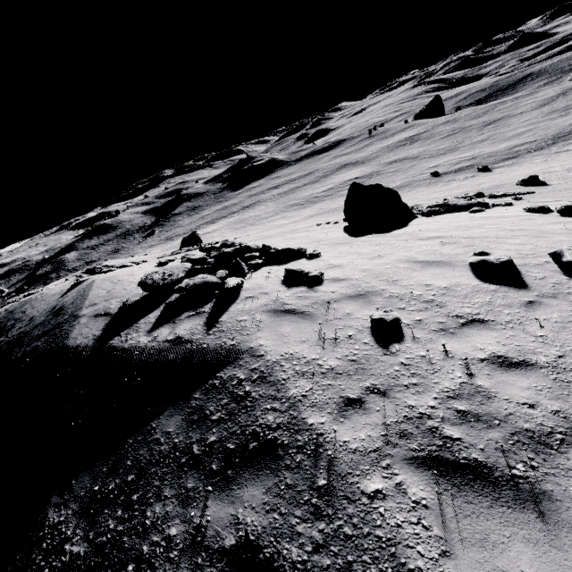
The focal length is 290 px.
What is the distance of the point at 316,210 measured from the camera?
42.5 m

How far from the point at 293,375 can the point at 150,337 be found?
3859 mm

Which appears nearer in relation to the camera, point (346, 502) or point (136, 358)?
point (346, 502)

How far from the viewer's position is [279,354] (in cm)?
505

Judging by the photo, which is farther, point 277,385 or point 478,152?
point 478,152

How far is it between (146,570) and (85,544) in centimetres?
112

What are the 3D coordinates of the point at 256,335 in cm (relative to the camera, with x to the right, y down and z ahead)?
(-58, 98, 567)

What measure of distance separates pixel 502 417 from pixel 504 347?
1.42 m

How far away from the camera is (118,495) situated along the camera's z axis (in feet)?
13.2

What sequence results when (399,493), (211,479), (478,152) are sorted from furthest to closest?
(478,152) > (211,479) > (399,493)

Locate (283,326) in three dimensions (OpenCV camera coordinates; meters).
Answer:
(-0.05, 0.83, 5.83)

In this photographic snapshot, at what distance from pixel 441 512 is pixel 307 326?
3449mm

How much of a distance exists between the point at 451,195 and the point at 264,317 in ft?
84.0

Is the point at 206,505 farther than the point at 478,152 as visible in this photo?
No

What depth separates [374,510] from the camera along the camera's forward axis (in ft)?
9.23

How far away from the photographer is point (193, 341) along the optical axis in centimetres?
600

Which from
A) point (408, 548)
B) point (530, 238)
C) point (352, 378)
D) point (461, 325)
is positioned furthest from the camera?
point (530, 238)

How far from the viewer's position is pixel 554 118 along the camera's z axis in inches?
1673

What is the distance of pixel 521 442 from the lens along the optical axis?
315 centimetres

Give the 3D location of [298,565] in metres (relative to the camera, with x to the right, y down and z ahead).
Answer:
(0.11, 2.65, 2.71)

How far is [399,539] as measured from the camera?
2.59 metres

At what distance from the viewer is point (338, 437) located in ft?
11.6

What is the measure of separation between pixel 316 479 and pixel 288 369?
5.57 ft
